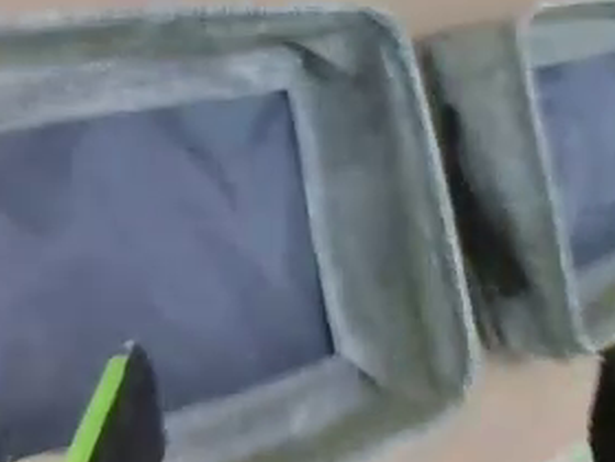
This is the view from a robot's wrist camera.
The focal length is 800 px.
- shallower of the surface at (545, 412) and the surface at (16, 212): The surface at (16, 212)
- distance the surface at (602, 95) to the surface at (545, 412): 25.3 cm
- distance camera to the surface at (91, 370): 38.3 cm
- the surface at (172, 284) distance from viewpoint: 40.8 cm
- camera depth of the surface at (602, 95): 60.3 cm
